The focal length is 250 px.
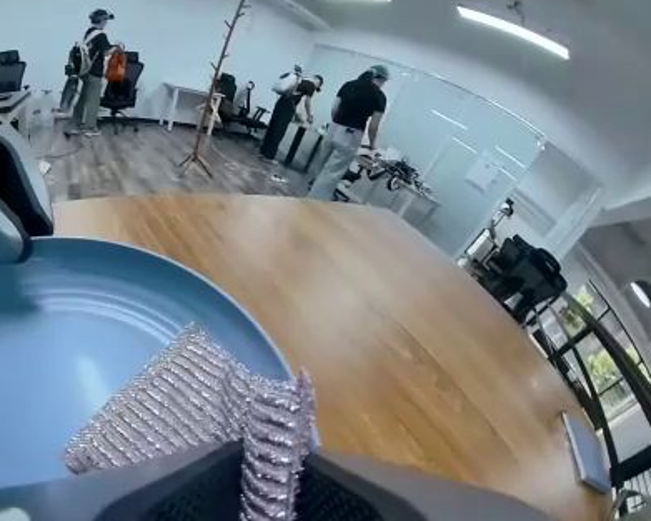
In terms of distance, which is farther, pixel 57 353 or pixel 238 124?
pixel 238 124

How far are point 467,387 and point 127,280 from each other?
331mm

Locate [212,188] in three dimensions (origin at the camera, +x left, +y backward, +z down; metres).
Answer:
(1.025, -2.235, -0.715)

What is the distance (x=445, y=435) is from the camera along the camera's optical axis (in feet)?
0.570

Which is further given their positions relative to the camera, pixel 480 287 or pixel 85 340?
pixel 480 287

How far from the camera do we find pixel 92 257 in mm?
117

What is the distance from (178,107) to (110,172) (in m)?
2.429

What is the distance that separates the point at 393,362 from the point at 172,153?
3311 mm

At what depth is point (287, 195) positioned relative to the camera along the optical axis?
9.630 ft

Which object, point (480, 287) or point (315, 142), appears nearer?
point (480, 287)

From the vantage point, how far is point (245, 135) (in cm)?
453.0

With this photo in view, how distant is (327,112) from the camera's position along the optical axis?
411.8cm

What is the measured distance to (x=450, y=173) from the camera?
3.451m

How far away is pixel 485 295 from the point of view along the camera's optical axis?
1.998ft

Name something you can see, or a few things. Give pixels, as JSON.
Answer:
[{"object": "silvery mesh scrubber", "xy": [173, 393]}]

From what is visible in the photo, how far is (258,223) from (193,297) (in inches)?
7.42

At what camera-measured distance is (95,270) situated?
11.7 centimetres

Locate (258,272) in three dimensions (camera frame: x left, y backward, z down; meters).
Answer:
(0.061, -0.227, 0.010)
